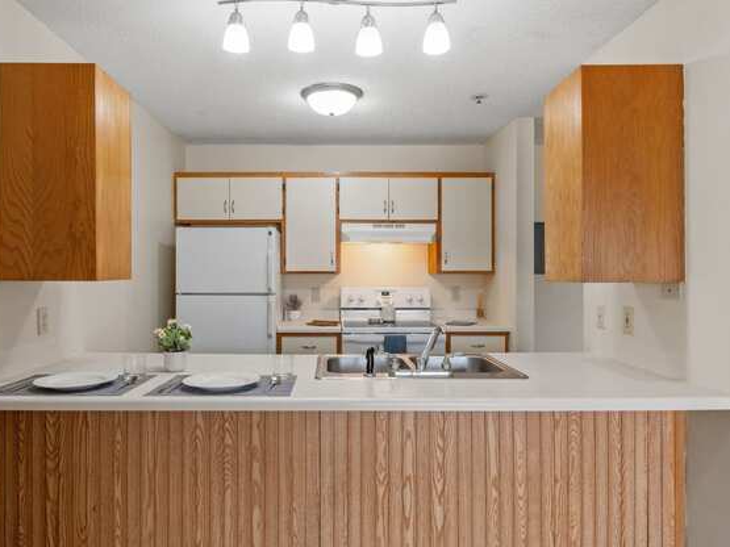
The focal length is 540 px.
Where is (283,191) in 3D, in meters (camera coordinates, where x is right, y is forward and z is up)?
(-0.66, 4.39, 0.67)

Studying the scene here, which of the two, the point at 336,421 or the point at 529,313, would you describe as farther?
the point at 529,313

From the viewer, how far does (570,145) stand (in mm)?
2056

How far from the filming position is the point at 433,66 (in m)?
2.93

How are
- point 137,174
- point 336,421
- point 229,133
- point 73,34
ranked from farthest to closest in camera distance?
point 229,133, point 137,174, point 73,34, point 336,421

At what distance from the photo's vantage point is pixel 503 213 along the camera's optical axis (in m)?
4.23

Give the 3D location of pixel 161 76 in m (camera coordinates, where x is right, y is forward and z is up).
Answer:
(-1.15, 3.04, 1.11)

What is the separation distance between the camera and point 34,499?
192cm

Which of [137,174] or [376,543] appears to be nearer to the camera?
[376,543]

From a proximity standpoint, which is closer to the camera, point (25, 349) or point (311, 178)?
point (25, 349)

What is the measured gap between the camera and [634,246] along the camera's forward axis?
1960 mm

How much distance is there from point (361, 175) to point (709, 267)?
2.93 m

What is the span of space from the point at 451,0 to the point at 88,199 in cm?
160

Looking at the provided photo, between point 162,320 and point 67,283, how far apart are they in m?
1.68

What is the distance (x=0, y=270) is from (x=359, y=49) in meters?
1.57

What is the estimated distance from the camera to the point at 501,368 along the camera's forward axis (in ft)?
7.46

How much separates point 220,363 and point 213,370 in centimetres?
13

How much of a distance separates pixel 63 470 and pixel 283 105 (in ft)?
8.33

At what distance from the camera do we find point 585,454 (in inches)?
78.2

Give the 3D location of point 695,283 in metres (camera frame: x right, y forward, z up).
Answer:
(1.15, 1.93, -0.03)

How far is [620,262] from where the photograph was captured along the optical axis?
1.95 meters

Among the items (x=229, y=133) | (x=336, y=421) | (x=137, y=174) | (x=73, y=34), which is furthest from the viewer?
(x=229, y=133)

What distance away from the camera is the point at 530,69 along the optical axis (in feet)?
9.80
